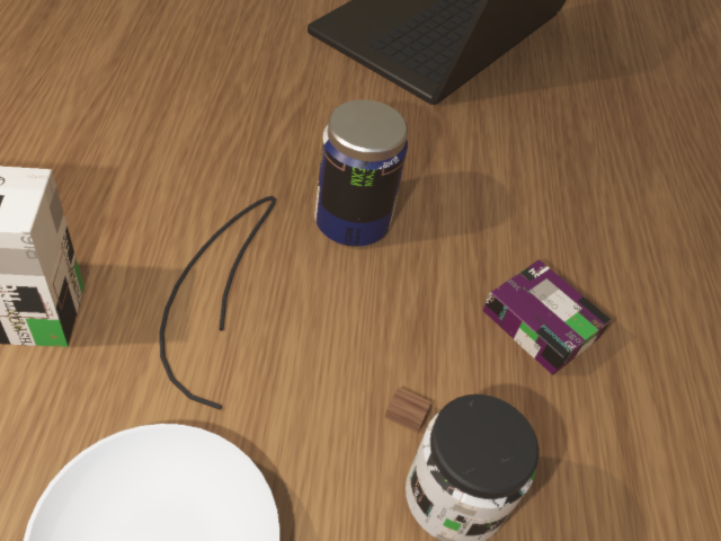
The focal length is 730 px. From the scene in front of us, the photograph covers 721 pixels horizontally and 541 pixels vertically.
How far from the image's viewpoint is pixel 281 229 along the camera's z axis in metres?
0.757

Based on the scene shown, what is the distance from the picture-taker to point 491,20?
2.783 ft

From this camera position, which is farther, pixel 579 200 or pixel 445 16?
pixel 445 16

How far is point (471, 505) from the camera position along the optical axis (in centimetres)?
50.7

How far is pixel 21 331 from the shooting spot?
24.30 inches

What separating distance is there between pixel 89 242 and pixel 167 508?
290 millimetres

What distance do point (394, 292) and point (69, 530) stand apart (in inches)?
14.07

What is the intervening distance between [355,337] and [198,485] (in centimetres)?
19.9

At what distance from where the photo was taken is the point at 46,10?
953 mm

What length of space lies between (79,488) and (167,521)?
0.070 m

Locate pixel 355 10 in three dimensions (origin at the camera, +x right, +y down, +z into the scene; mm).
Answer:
(-7, -361, 1016)

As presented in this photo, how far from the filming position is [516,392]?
0.666 meters

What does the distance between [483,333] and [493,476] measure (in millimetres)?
220

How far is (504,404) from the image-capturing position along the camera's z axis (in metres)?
0.539

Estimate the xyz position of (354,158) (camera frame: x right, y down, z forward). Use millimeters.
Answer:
(-6, -101, 661)

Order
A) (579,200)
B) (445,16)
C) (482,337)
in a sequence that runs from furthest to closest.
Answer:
(445,16)
(579,200)
(482,337)

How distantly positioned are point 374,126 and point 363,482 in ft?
1.034

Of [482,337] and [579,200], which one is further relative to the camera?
[579,200]

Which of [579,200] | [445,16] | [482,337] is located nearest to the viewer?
[482,337]

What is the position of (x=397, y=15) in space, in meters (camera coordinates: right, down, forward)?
(0.051, -0.356, 1.021)

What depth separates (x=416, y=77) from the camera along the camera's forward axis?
0.934m

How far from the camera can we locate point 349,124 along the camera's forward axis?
67.1 cm
